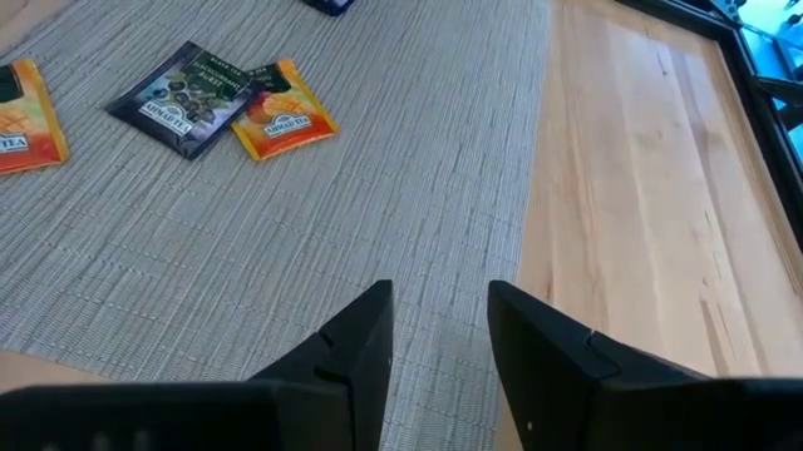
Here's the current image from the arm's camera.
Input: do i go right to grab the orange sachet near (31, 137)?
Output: nope
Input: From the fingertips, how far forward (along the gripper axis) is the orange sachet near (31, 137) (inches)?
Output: around 5.4 inches
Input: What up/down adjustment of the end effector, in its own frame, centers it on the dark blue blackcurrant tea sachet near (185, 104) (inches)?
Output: up: 1.5 inches
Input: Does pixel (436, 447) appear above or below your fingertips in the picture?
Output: below
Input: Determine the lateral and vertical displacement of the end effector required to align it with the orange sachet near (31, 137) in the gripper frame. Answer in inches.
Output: left: 8.9 inches, up: 0.9 inches
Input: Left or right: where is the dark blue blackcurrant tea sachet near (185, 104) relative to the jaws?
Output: left
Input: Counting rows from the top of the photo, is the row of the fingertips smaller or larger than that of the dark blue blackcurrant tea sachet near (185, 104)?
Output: larger
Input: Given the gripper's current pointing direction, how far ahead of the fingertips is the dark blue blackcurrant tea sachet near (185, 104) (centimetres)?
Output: around 18.3 centimetres
